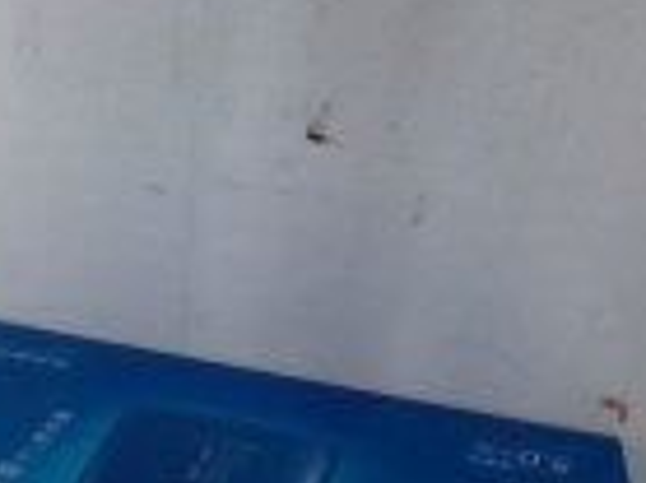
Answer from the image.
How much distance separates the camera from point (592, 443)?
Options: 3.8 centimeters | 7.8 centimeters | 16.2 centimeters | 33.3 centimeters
33.3 centimeters
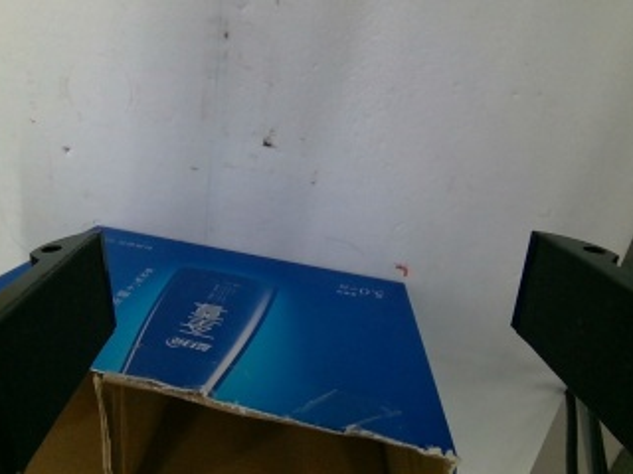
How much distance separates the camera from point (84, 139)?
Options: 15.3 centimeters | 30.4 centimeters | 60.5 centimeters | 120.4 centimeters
30.4 centimeters
